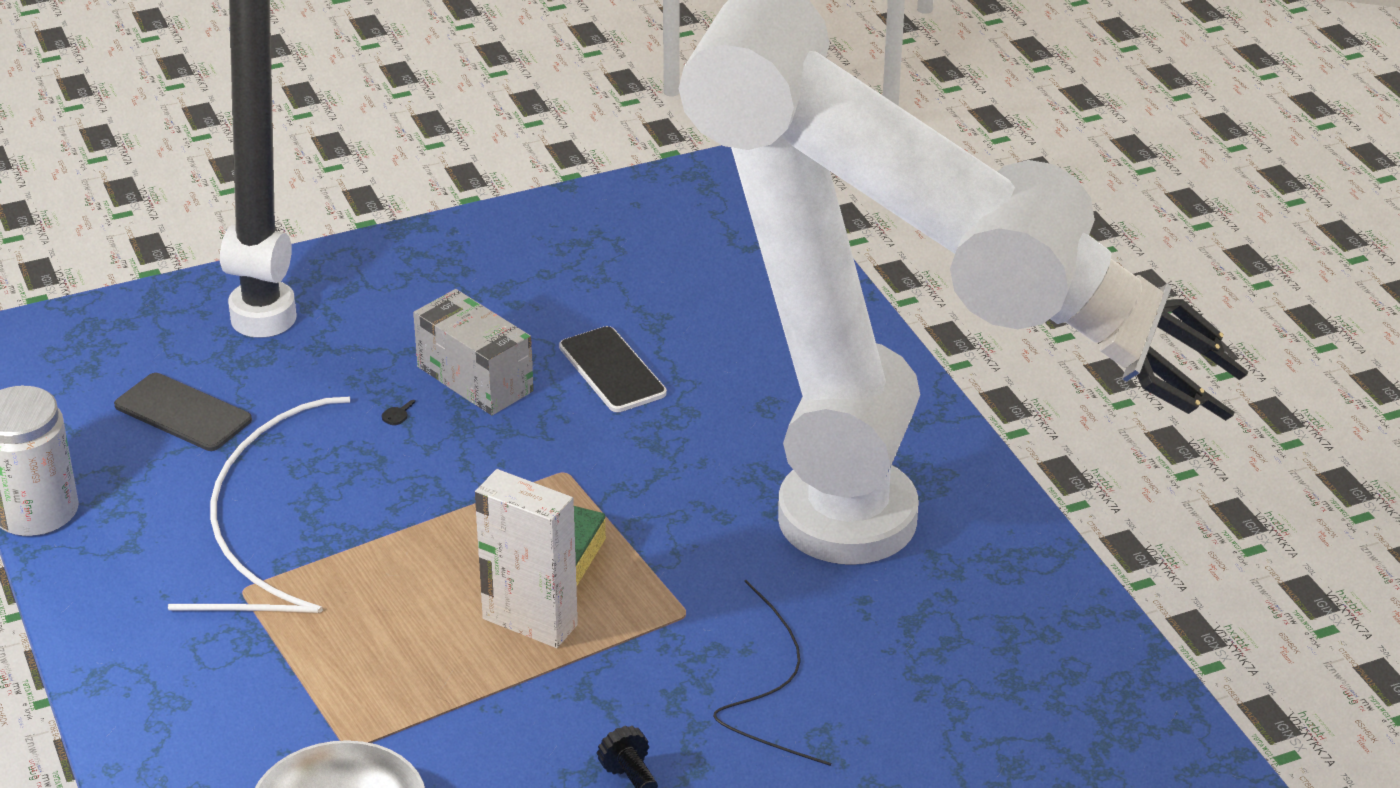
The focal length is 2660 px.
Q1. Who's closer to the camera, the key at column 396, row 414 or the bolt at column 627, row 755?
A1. bolt

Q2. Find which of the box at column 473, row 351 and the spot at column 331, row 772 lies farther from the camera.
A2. box at column 473, row 351

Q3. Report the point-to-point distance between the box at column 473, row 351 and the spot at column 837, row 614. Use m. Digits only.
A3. 0.51

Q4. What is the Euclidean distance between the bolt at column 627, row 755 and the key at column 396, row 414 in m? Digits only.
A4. 0.60

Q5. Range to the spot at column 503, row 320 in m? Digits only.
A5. 2.90

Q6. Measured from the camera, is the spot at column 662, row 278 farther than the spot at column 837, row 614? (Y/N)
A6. Y

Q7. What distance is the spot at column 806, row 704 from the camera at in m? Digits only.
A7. 2.54

